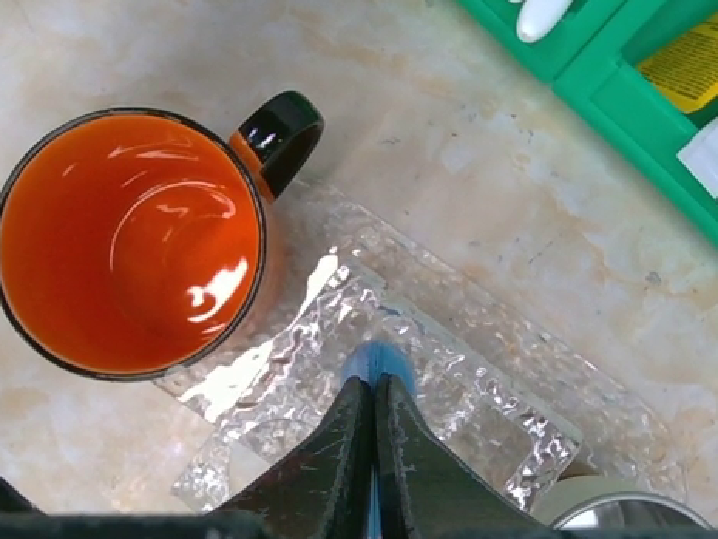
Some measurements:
the spot at pixel (397, 406) camera depth ... 12.1 cm
the spot at pixel (709, 417) camera depth ... 30.1 cm
the spot at pixel (184, 359) camera depth ... 21.7 cm
the spot at pixel (542, 121) camera depth ... 31.1 cm
the spot at pixel (176, 175) camera depth ... 28.3 cm
the spot at pixel (533, 308) camera depth ... 30.5 cm
depth to the spot at pixel (419, 277) ... 30.6 cm
